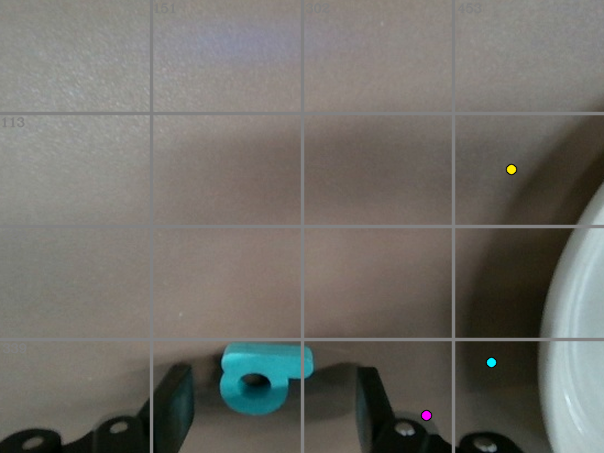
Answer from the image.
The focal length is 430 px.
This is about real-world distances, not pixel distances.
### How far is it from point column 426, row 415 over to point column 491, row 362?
3.2 cm

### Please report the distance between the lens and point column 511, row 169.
14.2 cm

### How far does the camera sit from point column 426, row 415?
16.2 cm

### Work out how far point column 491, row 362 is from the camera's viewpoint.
15.7 cm

